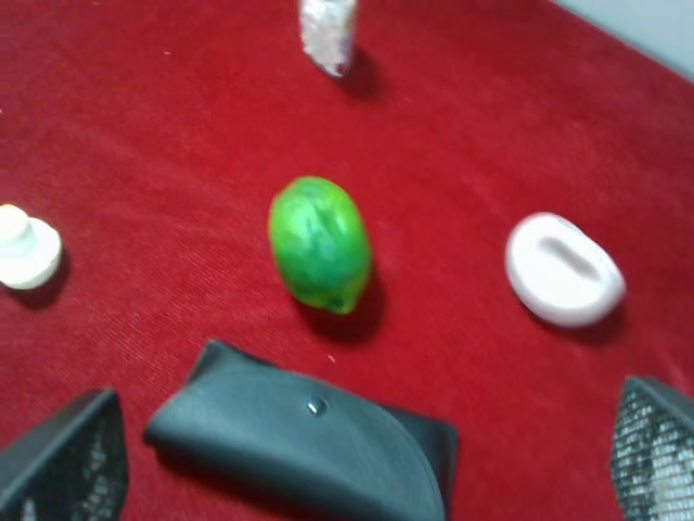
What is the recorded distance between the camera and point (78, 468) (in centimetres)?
10.0

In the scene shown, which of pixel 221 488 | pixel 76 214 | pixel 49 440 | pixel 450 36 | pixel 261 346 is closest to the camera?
pixel 49 440

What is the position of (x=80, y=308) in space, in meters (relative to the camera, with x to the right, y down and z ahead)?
(-0.174, 0.030, 0.430)

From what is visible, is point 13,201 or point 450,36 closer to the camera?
point 13,201

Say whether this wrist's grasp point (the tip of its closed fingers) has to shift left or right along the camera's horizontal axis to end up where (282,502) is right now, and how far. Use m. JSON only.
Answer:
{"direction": "left", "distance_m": 0.041}

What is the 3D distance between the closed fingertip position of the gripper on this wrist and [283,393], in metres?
0.262

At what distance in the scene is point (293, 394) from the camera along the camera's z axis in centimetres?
37.5

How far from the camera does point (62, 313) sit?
1.409 feet

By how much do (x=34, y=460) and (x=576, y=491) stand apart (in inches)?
14.33

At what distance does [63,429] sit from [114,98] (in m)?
0.446

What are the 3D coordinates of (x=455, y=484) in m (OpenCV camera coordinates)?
(0.062, 0.130, 0.390)

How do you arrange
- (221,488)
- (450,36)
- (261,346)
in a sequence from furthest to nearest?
(450,36) > (261,346) > (221,488)

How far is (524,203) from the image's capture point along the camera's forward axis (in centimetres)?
46.8

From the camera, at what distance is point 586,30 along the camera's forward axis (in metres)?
0.534

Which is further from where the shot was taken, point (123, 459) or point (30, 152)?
point (30, 152)

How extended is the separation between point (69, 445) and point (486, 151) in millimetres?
427

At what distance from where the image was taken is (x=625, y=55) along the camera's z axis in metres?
0.524

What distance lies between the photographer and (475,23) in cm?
53.5

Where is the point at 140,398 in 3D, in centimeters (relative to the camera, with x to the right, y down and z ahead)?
(-12.8, 8.4, 40.8)

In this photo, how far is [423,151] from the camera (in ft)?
1.587

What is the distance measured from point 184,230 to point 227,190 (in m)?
0.041

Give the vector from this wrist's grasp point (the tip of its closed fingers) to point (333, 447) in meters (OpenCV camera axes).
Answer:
(-0.011, 0.071, 0.241)

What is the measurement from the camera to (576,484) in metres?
0.392

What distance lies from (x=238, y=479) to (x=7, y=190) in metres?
0.264

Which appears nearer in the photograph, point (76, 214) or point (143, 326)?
point (143, 326)

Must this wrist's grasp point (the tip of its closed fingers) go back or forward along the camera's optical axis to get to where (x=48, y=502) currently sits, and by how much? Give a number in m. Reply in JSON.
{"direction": "back", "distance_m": 0.029}

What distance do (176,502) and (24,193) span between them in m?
0.238
